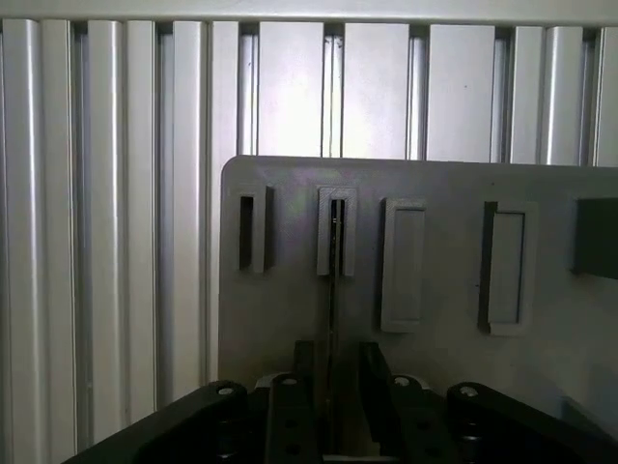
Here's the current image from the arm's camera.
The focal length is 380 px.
1. Please report the distance between the lens and the ram stick at (330,289).
Options: 0.17 metres | 0.37 metres
0.17 metres
2. Estimate how far from the lens the point at (376,110) is.
Options: 0.10 metres | 0.31 metres | 0.18 metres | 0.53 metres
0.18 metres
3. Estimate the camera's range to the grey holder at (443,184).
Options: 0.27 metres | 0.17 metres
0.17 metres
